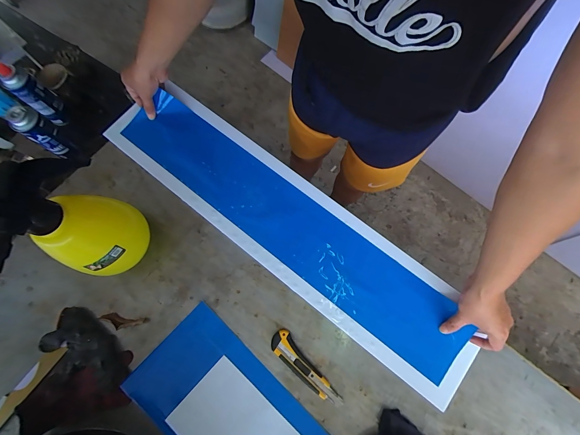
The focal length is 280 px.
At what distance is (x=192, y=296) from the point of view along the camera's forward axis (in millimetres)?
559

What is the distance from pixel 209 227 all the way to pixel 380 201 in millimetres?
997

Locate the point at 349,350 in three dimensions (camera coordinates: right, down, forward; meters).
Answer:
(0.113, 0.252, 0.534)

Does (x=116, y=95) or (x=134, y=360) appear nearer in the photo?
(x=134, y=360)

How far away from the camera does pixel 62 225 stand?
0.39m

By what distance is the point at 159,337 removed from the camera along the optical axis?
0.54 m

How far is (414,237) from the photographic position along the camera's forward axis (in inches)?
52.08

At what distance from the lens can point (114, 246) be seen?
1.517ft

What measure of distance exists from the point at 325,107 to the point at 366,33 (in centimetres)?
27.5

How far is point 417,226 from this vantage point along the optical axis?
4.388 ft

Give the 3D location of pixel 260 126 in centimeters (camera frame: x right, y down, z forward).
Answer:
(-15.7, -48.0, 149.0)

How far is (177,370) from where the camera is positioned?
0.52m

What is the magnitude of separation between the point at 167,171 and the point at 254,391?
484 mm

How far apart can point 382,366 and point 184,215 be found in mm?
500

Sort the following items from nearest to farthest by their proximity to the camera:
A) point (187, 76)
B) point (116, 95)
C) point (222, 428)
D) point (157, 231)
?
point (222, 428) → point (157, 231) → point (116, 95) → point (187, 76)

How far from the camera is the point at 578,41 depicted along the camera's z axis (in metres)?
0.23

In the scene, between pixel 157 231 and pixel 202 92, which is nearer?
pixel 157 231

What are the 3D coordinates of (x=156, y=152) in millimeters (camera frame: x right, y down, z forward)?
(-300, -145, 635)

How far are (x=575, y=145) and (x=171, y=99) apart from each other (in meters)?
0.69

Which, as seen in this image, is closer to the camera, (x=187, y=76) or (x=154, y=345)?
(x=154, y=345)

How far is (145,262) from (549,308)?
1.57 metres

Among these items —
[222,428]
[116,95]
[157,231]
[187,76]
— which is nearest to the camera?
[222,428]

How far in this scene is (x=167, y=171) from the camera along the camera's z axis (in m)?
0.62
